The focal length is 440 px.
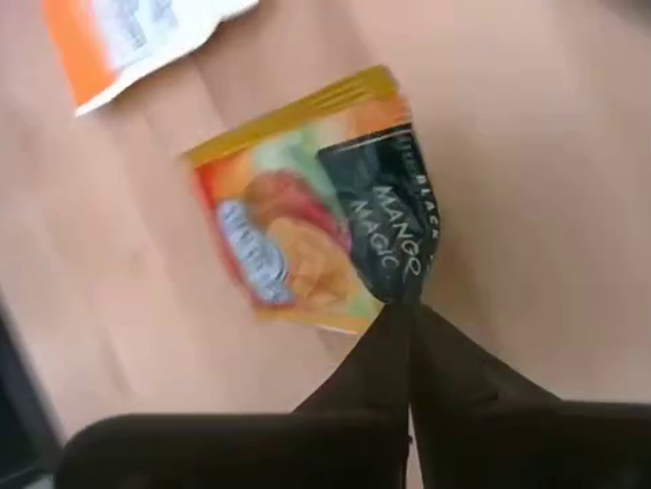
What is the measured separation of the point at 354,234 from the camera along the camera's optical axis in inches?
4.24

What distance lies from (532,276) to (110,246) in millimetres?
145

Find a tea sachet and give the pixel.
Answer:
[318, 200]

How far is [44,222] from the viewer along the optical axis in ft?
0.603

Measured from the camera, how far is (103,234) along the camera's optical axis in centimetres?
16.9

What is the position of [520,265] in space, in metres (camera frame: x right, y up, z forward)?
(0.048, -0.005, 0.105)

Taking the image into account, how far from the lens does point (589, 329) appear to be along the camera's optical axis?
0.328 feet

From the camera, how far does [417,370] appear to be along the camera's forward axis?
0.270 feet

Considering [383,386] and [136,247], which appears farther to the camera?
[136,247]

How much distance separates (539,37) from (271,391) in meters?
0.126

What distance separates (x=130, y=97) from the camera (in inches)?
6.05

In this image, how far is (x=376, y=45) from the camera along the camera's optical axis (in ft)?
0.372

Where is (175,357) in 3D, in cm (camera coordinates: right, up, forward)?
(-5.3, -4.1, 16.2)

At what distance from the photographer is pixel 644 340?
95 millimetres

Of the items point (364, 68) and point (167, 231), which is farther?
point (167, 231)

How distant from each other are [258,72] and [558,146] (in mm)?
85

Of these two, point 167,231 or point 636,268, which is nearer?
point 636,268

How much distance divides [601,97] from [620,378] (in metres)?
0.066
